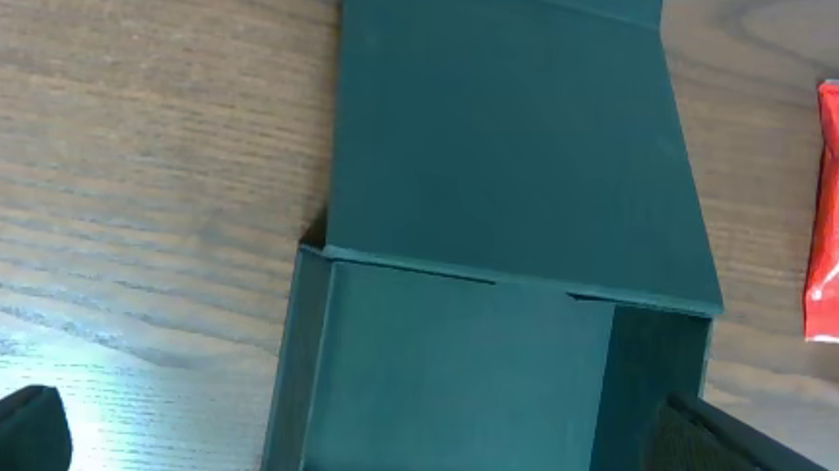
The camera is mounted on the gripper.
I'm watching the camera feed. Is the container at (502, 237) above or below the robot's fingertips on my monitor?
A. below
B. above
B
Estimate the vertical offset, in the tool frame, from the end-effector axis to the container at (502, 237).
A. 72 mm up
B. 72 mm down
B
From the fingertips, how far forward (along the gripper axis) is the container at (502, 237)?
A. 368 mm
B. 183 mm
B
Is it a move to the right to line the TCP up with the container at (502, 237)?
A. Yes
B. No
A
